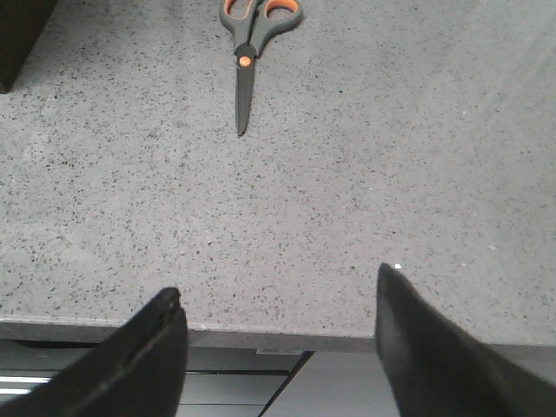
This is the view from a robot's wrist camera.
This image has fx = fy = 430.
how far till the fingertips are even with the scissors
Give it in mm. Digits only.
336
Figure out whether the scissors lies left or right of the hand.
left
vertical offset of the scissors from the tool axis in the gripper's frame, in mm?
77 up
